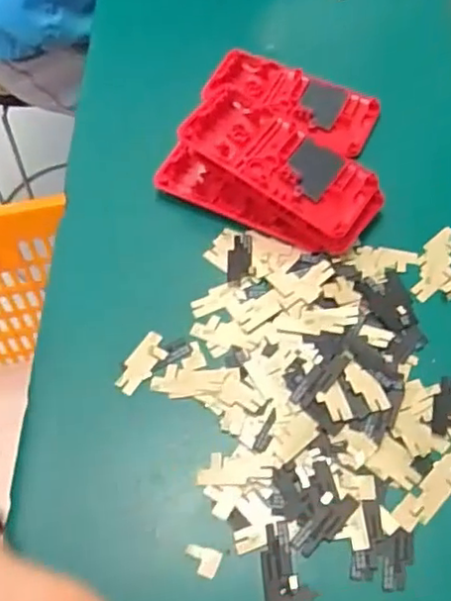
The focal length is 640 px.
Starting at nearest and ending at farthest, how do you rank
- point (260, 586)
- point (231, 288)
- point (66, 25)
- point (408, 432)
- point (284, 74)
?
1. point (260, 586)
2. point (408, 432)
3. point (231, 288)
4. point (284, 74)
5. point (66, 25)

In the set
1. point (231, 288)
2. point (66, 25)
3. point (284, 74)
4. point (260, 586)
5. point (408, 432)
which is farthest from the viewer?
point (66, 25)

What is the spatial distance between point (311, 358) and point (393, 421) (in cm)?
5.9

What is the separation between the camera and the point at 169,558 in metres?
0.312

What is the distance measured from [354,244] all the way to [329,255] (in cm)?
2.1

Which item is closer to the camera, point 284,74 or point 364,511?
point 364,511

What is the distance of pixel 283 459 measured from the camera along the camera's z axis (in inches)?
13.37

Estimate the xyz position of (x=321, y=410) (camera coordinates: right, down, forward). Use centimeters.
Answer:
(5.4, 6.2, 35.2)

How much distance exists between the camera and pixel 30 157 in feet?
4.452

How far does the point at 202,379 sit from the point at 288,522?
0.095 meters

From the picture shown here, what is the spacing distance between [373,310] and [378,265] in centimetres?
3.5

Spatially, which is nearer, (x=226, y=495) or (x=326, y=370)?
(x=226, y=495)

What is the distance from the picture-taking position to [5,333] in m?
1.063

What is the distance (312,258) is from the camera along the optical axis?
1.345 ft

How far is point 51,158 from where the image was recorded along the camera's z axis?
1.361m

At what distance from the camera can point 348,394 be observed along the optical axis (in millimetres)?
358

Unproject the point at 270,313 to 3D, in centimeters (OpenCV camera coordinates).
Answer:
(2.8, 0.9, 39.1)

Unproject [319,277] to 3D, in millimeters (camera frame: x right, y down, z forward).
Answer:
(59, -13, 399)

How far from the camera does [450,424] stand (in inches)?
13.77

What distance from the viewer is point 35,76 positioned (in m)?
0.859

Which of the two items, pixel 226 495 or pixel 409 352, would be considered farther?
pixel 409 352

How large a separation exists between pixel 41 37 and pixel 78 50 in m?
0.046

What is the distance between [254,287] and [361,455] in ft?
0.409
